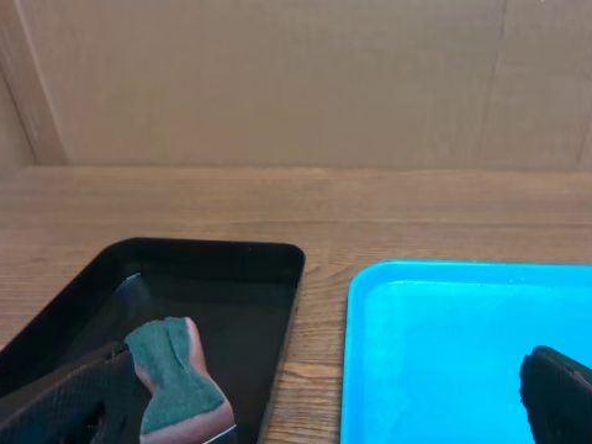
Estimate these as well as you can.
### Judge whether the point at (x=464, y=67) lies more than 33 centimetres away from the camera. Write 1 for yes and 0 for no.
1

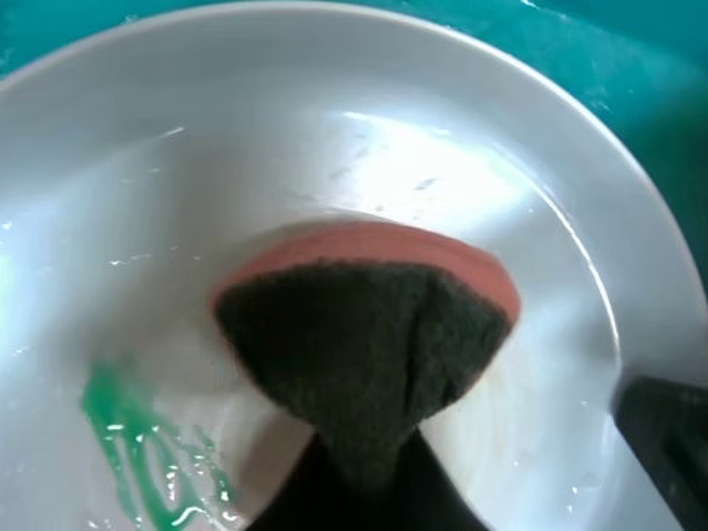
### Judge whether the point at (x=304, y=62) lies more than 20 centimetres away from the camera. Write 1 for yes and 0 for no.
0

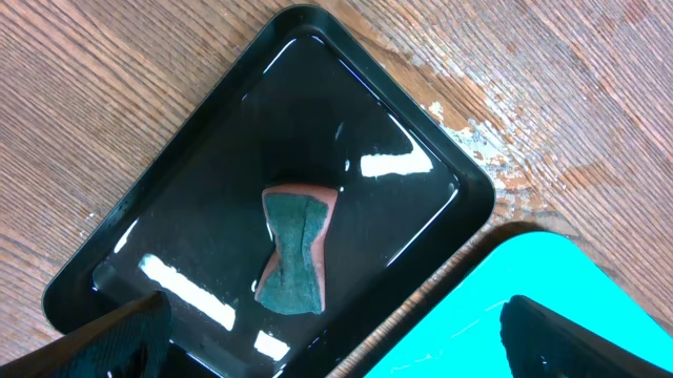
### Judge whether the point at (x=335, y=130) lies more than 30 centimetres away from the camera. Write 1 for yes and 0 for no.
0

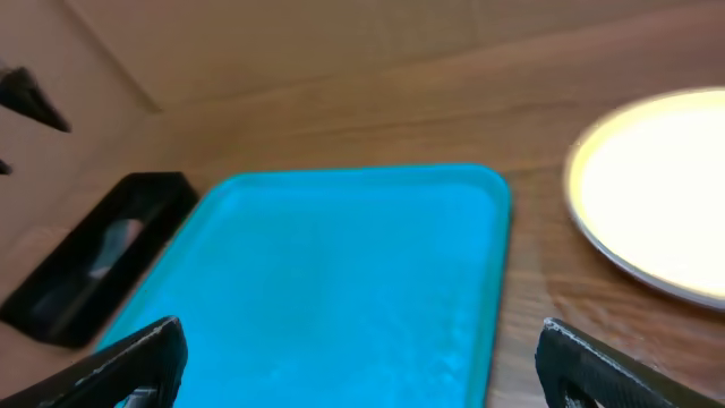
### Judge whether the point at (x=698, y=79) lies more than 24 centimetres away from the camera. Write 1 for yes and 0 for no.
1

